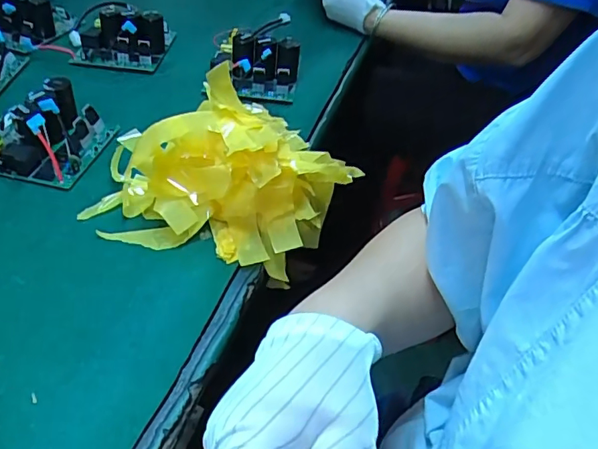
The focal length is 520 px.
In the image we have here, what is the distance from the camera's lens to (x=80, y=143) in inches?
21.85

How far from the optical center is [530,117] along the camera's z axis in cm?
27.5

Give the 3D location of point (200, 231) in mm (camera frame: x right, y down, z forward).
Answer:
(-92, 7, 480)

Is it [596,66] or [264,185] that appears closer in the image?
[596,66]

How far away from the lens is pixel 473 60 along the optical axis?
835 millimetres

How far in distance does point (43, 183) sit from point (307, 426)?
0.410 meters

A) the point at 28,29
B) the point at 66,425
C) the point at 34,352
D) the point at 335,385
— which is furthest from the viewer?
the point at 28,29

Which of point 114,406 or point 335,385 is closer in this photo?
point 335,385

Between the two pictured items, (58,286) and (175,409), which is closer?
(175,409)

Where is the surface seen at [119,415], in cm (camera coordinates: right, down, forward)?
(-12.5, 13.3, 35.3)

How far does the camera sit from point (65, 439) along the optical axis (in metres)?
0.337

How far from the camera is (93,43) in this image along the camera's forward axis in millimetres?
739

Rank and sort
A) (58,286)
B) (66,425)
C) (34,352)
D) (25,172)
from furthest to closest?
(25,172), (58,286), (34,352), (66,425)

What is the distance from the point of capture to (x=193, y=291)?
440 mm

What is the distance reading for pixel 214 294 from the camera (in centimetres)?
44.1

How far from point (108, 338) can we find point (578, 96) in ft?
1.158

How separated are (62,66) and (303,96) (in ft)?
1.087

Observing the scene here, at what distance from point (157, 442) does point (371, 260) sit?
0.193 metres

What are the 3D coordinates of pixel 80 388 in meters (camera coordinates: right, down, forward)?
(-0.158, 0.119, 0.366)

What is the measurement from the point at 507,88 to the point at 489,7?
0.199 m

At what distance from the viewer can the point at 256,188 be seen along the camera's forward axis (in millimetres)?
452

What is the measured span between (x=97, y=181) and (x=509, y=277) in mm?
393

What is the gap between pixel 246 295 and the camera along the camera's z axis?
17.70 inches
